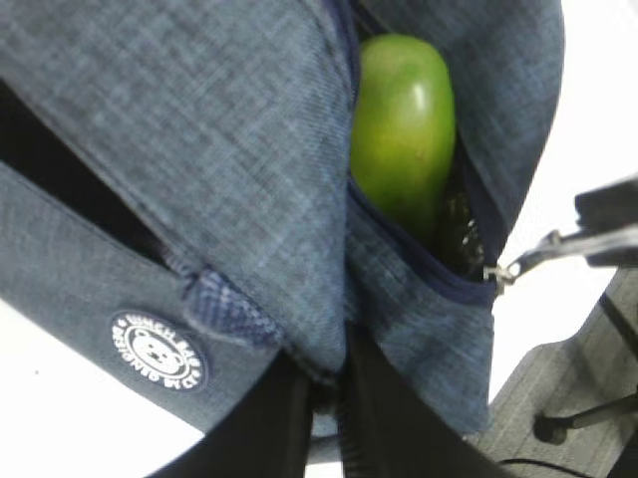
Could you estimate how far pixel (x=140, y=423) is from the camera?
Answer: Pixel (x=140, y=423) lies at roughly 9.2 inches from the camera.
What's the camera depth reading for pixel (x=541, y=332)?
Answer: Pixel (x=541, y=332) sits 13.1 inches from the camera.
Looking at this photo, is pixel (x=602, y=415) or pixel (x=268, y=404) farther from where the picture was taken?
Answer: Of pixel (x=602, y=415) and pixel (x=268, y=404), the more distant from the viewpoint is pixel (x=602, y=415).
